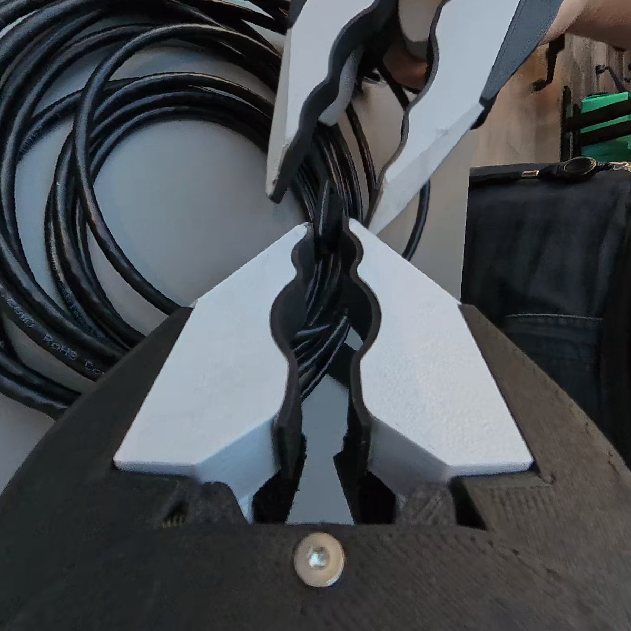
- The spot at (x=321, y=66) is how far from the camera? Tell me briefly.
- It's about 148 millimetres away.
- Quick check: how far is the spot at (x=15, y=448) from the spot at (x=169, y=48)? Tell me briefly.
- That's roughly 178 millimetres.
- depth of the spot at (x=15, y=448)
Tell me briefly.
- Close to 159 millimetres.
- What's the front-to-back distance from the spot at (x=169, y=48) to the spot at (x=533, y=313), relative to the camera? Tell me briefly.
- Just about 143 millimetres.
